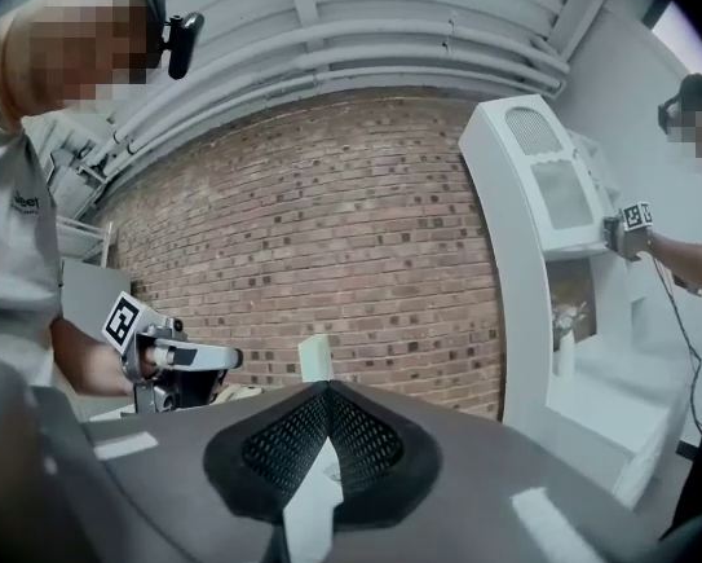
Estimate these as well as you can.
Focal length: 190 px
Say how far the surface at column 429, row 372 is from the surface at column 277, row 329.

~69.9 cm

Looking at this photo, what's the depth of the surface at column 463, row 319?

~78.7 cm

how far is the surface at column 463, row 319 from the surface at column 482, row 209 in real life

~53.9 cm

What's the as-the-crow-flies distance from the surface at column 370, row 227 to the surface at column 344, row 346?

~53.4 cm

What's the range from the camera to the surface at column 370, row 227?

~86.0 cm

How far into the scene is the surface at column 277, row 329, counting from the camera?

~83.0 cm

